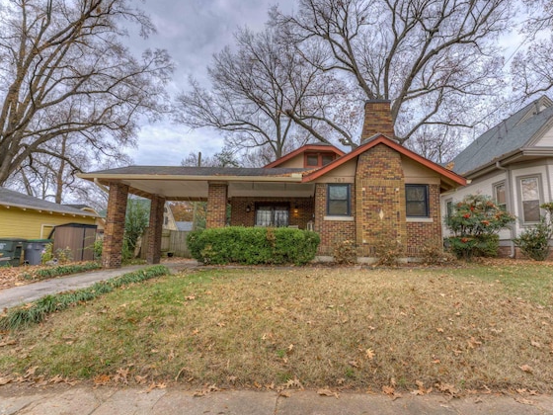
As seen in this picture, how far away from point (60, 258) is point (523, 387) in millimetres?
13326

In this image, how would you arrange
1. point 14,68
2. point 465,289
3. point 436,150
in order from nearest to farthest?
1. point 465,289
2. point 14,68
3. point 436,150

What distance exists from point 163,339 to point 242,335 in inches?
38.1

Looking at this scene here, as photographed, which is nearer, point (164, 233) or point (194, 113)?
point (164, 233)

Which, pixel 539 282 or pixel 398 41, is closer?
pixel 539 282

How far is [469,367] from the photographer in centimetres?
303

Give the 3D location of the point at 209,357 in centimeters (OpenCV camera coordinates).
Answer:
(-74, 167, 322)

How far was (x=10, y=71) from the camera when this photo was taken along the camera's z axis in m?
15.4

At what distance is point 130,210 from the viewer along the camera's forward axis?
13.2 meters

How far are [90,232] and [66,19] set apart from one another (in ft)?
38.3

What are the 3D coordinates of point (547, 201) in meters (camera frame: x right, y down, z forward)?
(9.35, -0.22, 9.62)

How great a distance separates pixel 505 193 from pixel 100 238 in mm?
16837

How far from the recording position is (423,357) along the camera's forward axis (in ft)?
10.4

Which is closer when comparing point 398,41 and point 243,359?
point 243,359

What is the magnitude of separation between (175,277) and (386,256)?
238 inches

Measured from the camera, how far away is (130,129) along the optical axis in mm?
19046

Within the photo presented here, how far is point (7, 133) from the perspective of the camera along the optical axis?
15.5m

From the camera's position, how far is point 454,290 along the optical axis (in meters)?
5.03

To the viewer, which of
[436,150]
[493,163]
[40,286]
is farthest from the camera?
[436,150]

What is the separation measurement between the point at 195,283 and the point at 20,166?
2059 cm

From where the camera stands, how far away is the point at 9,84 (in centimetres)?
1566

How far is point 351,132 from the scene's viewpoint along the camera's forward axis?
69.8 feet

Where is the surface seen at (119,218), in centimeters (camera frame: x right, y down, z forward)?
(-551, 40, 1023)
